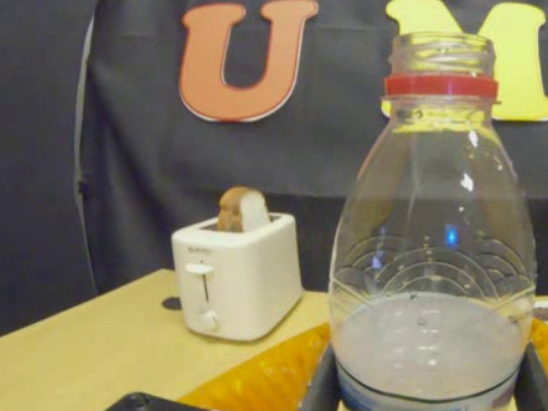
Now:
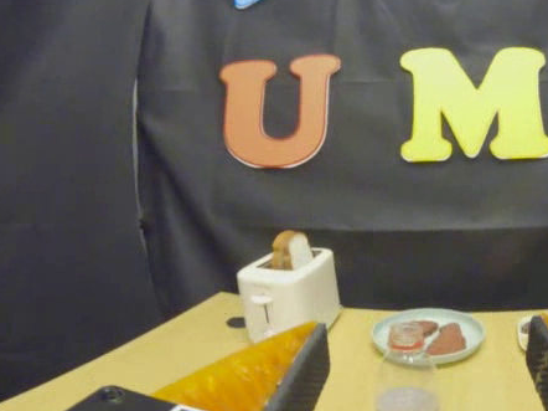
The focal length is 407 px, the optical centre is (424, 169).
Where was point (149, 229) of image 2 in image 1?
[89, 192]
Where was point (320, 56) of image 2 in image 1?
[297, 0]
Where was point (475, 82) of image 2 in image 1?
[468, 34]
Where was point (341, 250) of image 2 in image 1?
[304, 217]
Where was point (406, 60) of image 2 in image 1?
[392, 8]
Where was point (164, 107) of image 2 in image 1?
[117, 53]
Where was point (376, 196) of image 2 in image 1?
[348, 157]
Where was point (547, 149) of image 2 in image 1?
[547, 112]
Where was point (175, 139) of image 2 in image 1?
[125, 88]
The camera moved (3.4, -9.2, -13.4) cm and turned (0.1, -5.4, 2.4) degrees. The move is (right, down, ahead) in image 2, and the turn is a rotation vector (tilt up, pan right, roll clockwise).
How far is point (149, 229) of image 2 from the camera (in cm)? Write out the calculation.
Match in image 1: (89, 192)
Lens distortion: too large to triangulate
Estimated depth ≈ 95.1 cm
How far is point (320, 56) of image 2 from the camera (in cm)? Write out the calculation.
Match in image 1: (297, 0)
Lens distortion: too large to triangulate
Estimated depth ≈ 95.3 cm
